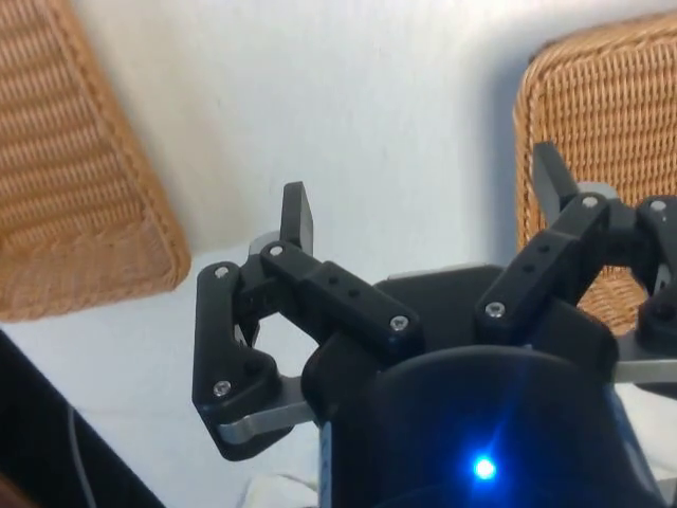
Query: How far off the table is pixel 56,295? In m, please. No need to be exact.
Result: 0.06 m.
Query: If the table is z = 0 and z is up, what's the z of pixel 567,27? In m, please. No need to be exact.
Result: 0.00 m.
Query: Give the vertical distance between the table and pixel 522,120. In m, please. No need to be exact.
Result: 0.07 m.
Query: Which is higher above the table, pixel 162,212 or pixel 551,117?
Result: Pixel 162,212.
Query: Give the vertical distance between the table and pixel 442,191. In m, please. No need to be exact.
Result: 0.00 m.
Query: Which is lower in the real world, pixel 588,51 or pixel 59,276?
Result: Pixel 59,276.
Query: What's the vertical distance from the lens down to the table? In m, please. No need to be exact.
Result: 0.44 m.
